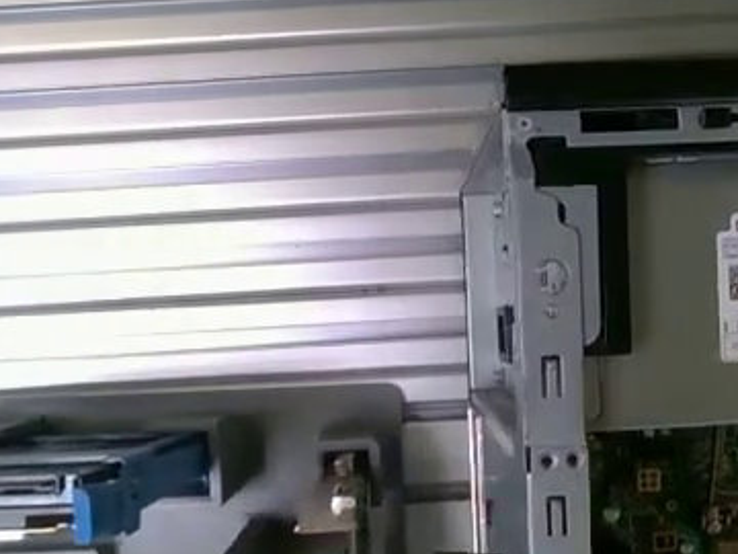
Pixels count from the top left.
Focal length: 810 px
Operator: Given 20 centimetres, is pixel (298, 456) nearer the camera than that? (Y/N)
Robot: N
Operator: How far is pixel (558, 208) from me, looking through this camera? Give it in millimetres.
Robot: About 217 millimetres.
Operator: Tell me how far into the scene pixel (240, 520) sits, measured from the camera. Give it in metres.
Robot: It's about 0.378 metres away.
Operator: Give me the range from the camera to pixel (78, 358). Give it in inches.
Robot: Depth: 15.5 inches.
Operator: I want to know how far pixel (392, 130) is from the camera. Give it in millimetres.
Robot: I'd estimate 392 millimetres.
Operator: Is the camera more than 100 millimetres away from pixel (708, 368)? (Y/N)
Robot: Y
